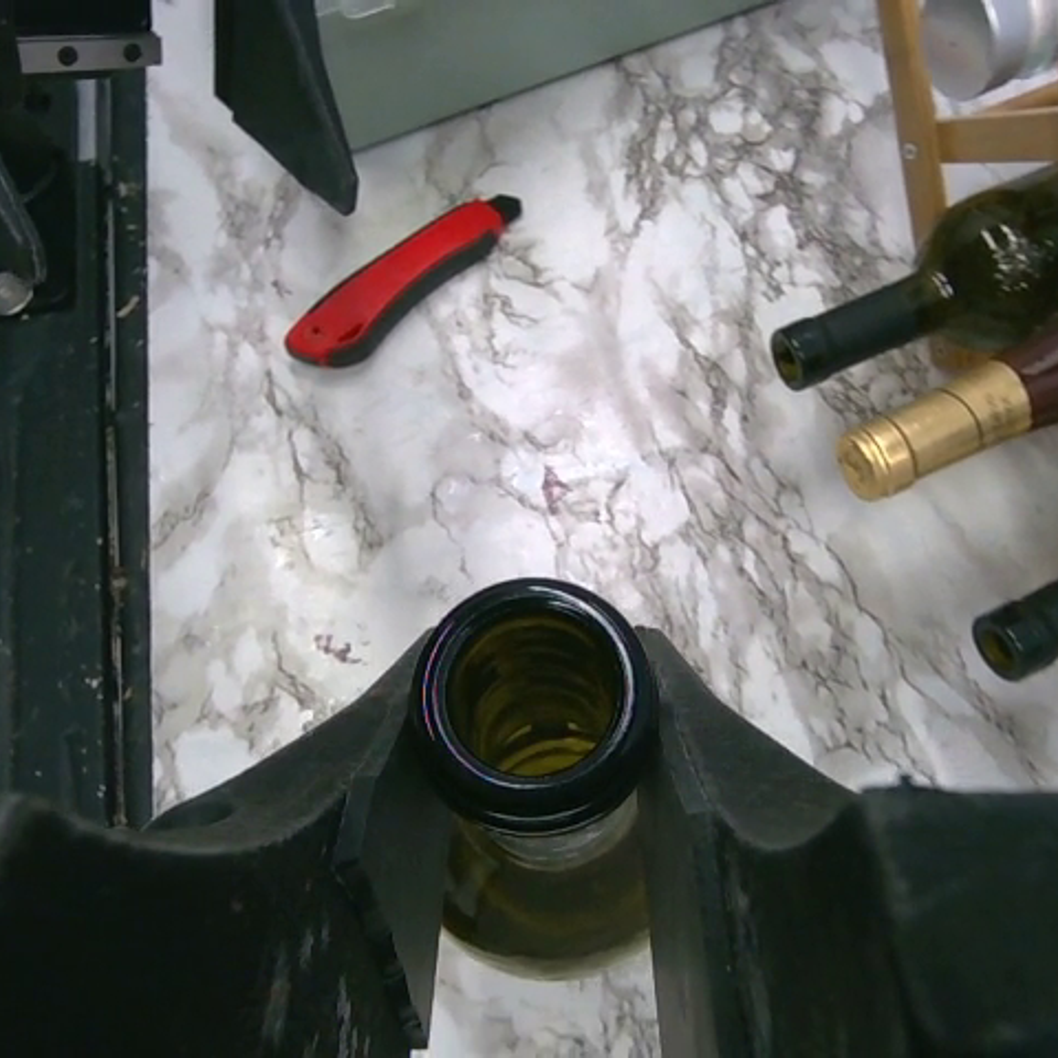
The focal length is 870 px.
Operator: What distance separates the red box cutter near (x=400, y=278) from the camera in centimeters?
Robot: About 47 cm.
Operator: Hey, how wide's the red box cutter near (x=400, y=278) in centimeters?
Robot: About 3 cm.
